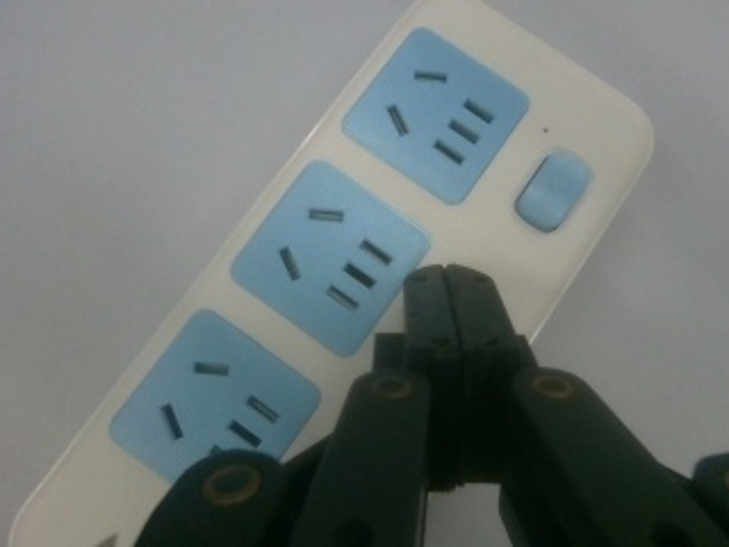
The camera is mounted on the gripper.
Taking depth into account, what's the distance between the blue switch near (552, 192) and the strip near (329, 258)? 5.1 centimeters
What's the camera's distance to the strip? 10.9 centimeters
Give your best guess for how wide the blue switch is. 1.1 centimeters
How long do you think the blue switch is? 1.9 centimeters
